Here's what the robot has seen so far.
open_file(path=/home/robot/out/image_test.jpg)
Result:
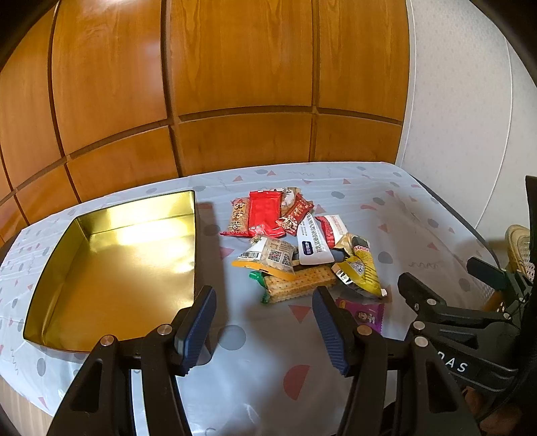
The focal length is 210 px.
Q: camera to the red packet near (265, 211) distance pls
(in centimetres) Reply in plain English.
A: From the lens, the red packet near (265, 211) is about 34.5 cm away.
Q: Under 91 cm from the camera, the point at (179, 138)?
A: yes
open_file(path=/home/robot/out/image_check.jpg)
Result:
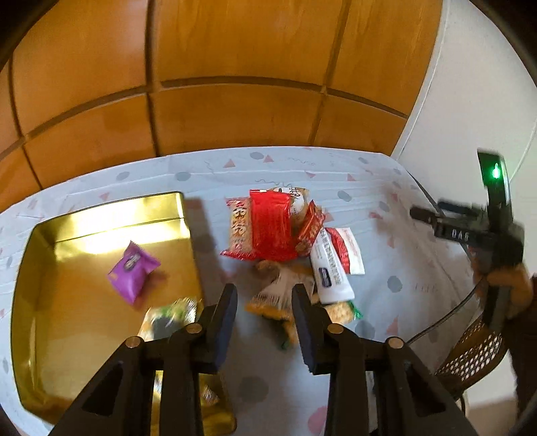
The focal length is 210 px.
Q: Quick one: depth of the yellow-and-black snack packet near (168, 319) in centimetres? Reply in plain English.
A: The yellow-and-black snack packet near (168, 319) appears at a camera distance of 17.1 cm.
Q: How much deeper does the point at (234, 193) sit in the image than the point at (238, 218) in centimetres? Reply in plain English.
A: With the point at (238, 218) set to zero depth, the point at (234, 193) sits at 6.3 cm.
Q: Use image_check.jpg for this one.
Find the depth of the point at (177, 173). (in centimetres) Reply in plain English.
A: The depth of the point at (177, 173) is 35.5 cm.
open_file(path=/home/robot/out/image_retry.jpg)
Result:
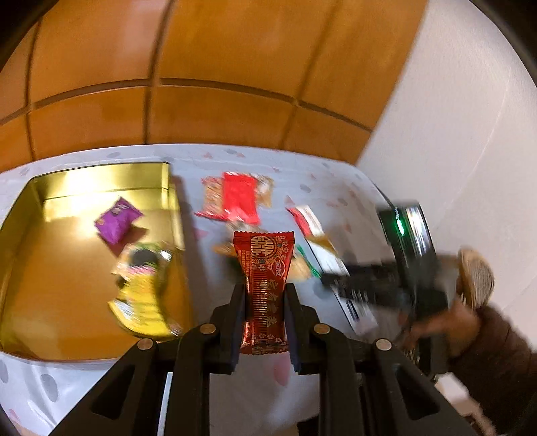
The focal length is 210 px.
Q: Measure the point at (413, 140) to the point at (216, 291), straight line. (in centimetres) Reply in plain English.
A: The point at (413, 140) and the point at (216, 291) sit about 77.5 cm from each other.
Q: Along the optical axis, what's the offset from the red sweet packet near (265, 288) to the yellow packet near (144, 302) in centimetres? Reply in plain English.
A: The extra depth of the yellow packet near (144, 302) over the red sweet packet near (265, 288) is 4.8 cm.
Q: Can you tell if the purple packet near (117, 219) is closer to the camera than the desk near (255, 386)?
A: no
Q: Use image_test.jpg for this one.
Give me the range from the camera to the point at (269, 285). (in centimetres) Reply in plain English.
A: Relative to the camera, the point at (269, 285) sits at a depth of 23.6 cm.
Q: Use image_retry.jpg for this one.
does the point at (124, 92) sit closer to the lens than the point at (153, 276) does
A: no
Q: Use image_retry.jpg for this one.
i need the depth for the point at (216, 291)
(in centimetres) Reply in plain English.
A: As far as I can tell, the point at (216, 291) is 22.8 cm from the camera.
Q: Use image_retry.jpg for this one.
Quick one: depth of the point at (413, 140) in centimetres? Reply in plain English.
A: Seen from the camera, the point at (413, 140) lies at a depth of 53.8 cm.
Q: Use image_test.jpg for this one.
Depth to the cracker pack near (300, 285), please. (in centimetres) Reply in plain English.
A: From the lens, the cracker pack near (300, 285) is about 23.5 cm away.
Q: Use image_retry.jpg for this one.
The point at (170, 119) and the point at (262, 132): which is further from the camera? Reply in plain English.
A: Of the point at (170, 119) and the point at (262, 132), the one farther from the camera is the point at (262, 132).
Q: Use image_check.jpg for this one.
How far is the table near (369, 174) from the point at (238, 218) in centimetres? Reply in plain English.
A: The distance separating the table near (369, 174) and the point at (238, 218) is roughly 38.6 cm.
